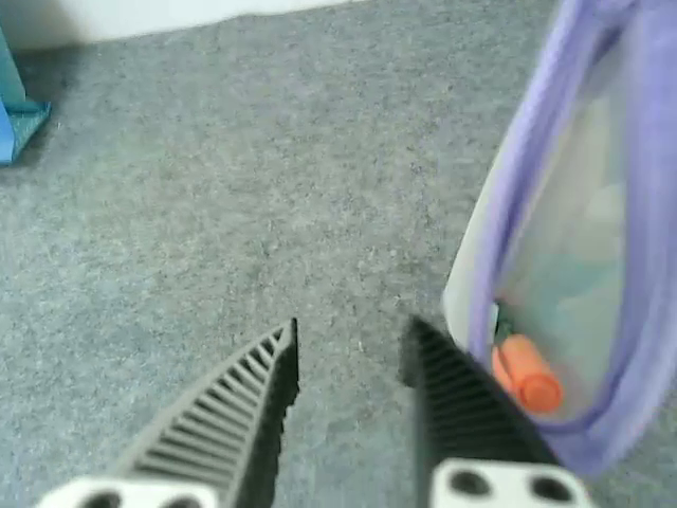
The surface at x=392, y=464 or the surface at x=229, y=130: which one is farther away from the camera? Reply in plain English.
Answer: It's the surface at x=229, y=130.
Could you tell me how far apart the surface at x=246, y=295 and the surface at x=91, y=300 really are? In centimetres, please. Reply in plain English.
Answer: Best guess: 11.9 centimetres.
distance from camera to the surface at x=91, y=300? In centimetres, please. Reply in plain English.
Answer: It's roughly 35.7 centimetres from the lens.
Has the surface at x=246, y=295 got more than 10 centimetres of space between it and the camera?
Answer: yes
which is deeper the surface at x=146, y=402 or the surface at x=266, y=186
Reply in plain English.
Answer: The farther one is the surface at x=266, y=186.
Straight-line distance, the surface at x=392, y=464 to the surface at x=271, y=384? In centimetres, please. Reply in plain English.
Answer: About 20.9 centimetres, straight-line.
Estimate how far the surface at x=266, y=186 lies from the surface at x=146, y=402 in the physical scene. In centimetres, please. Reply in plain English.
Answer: It's about 18.2 centimetres.
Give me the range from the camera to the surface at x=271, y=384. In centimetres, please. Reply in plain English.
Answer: Estimated at 10.1 centimetres.
